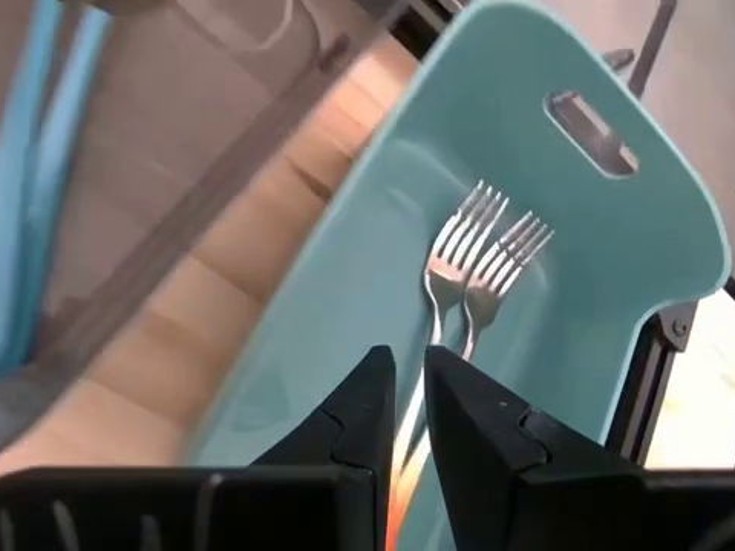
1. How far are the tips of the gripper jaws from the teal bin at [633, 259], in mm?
140 mm
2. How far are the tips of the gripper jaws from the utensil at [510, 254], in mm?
137 mm
